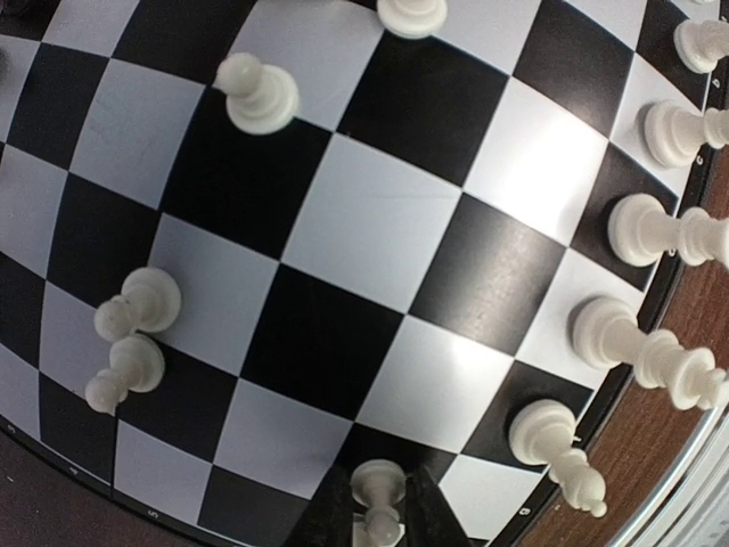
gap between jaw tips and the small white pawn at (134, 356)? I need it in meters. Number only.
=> 0.071
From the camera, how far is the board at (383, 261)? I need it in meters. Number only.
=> 0.086
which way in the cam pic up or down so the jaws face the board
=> up
